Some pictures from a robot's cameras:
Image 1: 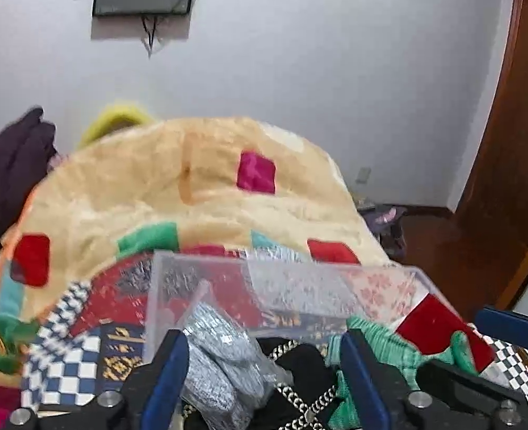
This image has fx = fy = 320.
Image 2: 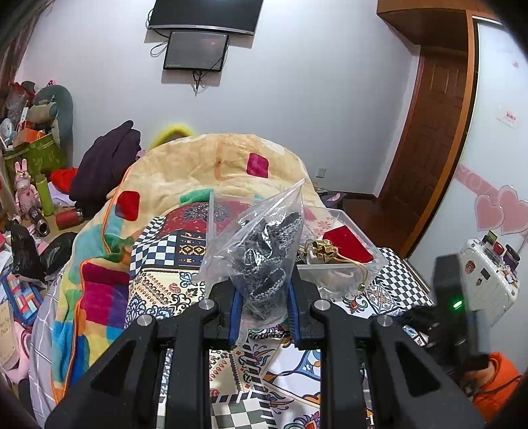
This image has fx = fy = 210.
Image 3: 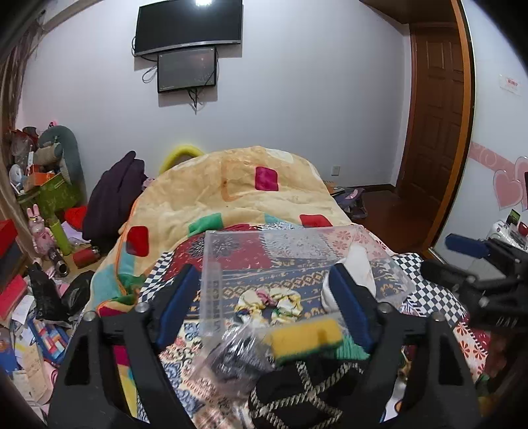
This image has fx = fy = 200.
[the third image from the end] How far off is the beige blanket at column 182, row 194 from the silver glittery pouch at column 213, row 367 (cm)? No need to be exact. 46 cm
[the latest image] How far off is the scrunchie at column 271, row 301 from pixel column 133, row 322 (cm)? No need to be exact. 21 cm
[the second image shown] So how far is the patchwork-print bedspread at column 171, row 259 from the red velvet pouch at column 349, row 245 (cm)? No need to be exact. 26 cm
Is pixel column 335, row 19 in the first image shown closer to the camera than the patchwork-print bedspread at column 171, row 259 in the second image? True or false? false
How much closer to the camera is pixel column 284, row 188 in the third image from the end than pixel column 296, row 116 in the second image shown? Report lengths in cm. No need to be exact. 80 cm
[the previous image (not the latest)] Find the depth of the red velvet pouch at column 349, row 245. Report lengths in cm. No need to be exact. 29 cm
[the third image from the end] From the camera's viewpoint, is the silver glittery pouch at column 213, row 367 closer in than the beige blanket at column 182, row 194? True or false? true
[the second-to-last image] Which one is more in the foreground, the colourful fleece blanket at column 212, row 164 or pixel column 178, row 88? the colourful fleece blanket at column 212, row 164
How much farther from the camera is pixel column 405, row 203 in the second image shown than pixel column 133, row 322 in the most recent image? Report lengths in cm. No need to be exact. 168 cm
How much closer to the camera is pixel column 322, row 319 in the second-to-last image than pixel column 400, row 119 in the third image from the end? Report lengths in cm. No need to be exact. 157 cm
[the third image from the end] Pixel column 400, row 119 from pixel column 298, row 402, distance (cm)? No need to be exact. 177 cm
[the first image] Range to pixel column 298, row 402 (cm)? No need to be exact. 18 cm
